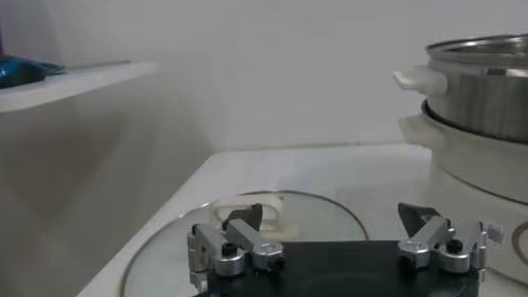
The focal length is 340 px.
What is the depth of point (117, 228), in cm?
83.9
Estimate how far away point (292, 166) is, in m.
0.643
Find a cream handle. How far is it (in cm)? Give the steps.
Pixel: (424, 79)
Opposite edges: (395, 80), (447, 80)
Span in the image = 447 - 395 = 52 px
Actual span ≈ 5.1 cm
Distance from the camera = focal length × actual span / span in the image = 340 × 5.1 / 52 = 33.3 cm
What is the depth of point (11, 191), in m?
0.825
